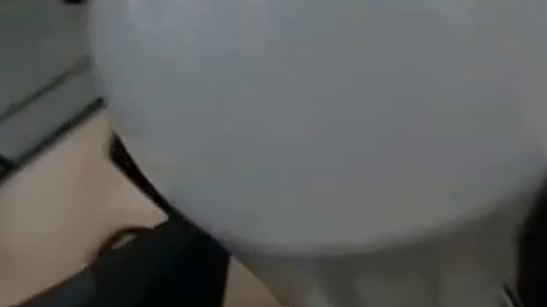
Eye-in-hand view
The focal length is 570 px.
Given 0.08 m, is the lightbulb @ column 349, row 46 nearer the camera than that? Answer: yes
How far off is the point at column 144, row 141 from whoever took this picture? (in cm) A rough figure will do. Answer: 6 cm
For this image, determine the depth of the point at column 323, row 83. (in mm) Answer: 56 mm
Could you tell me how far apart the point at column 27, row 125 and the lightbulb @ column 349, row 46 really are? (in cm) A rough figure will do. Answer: 223 cm
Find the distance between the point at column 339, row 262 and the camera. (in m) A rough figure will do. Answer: 0.06 m
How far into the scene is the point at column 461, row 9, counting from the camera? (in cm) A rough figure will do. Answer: 5 cm
